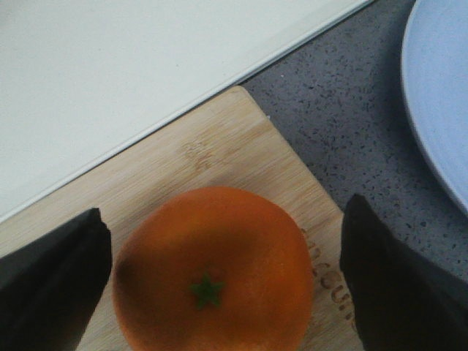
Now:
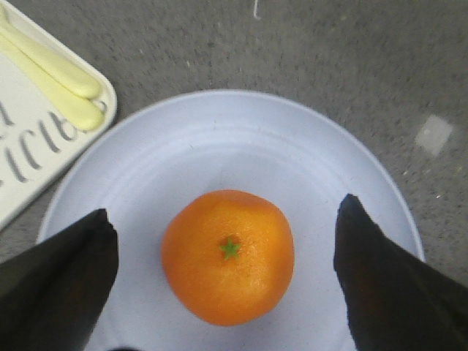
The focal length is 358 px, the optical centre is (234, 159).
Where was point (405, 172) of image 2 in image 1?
out of view
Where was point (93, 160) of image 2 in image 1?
out of view
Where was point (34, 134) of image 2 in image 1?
out of view
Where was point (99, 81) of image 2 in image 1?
out of view
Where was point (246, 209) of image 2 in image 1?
moved
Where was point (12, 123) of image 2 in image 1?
out of view
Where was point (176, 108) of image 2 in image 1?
out of view
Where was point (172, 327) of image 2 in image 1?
out of view
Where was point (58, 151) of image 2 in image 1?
out of view
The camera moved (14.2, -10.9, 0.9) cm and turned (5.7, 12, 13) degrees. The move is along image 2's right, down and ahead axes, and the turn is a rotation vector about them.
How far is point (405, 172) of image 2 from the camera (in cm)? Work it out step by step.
Same point in image 1: out of view, so can't triangulate
Depth by eye ≈ 26.7 cm
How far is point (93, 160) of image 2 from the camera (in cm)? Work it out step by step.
Same point in image 1: out of view, so can't triangulate
Depth by eye ≈ 22.8 cm
